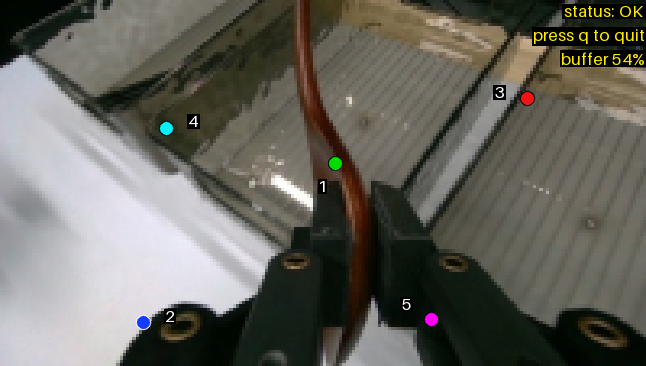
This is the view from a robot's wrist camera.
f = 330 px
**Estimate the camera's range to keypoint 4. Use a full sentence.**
The z-distance from the camera to keypoint 4 is 21.2cm.

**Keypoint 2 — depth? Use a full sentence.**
As far as I can tell, keypoint 2 is 21.5cm from the camera.

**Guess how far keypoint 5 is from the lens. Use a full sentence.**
From where the picture was taken, keypoint 5 is about 6.7cm away.

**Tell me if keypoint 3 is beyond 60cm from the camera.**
nope

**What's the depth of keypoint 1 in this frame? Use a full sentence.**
In camera coordinates, keypoint 1 has a depth of 10.0cm.

